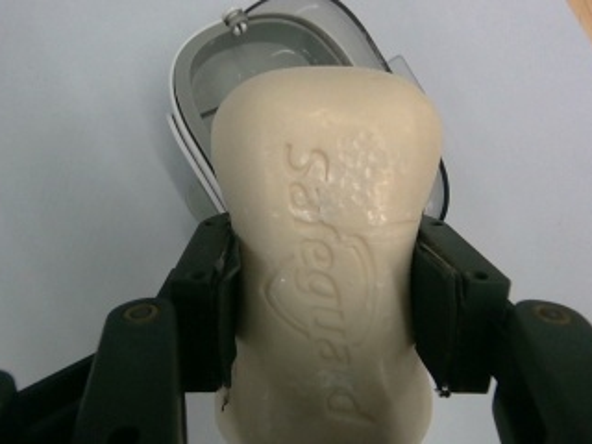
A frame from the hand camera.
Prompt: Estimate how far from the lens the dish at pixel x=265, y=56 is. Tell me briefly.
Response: Approximately 0.189 metres.

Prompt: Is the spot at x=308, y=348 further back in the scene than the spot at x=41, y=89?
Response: no

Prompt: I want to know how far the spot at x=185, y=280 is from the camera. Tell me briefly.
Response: Looks like 0.070 metres.

